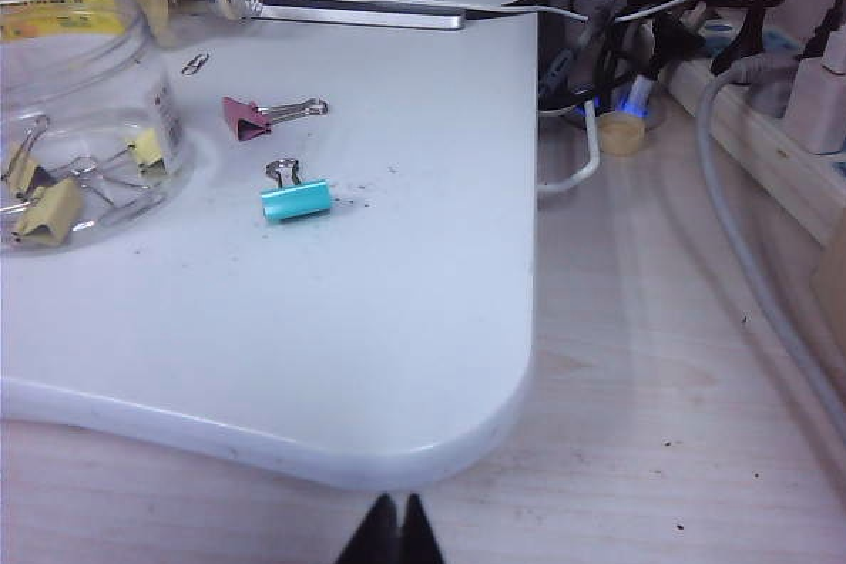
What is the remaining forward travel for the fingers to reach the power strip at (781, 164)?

About 0.276 m.

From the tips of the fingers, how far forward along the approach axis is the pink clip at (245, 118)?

That'd be 0.233 m.

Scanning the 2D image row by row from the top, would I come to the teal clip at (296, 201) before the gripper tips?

Yes.

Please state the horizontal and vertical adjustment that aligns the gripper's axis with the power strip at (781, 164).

It's 0.180 m right and 0.066 m down in the gripper's frame.

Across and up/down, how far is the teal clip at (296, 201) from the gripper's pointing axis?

To center the teal clip at (296, 201) on the tool axis, the gripper moves 0.060 m left and 0.035 m down.

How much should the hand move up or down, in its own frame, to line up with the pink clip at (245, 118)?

For the arm to point straight at the pink clip at (245, 118), its up/down shift in the gripper frame is 0.026 m down.

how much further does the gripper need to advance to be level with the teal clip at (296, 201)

About 0.164 m, forward only.

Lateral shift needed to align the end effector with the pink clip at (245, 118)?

Around 0.100 m left.

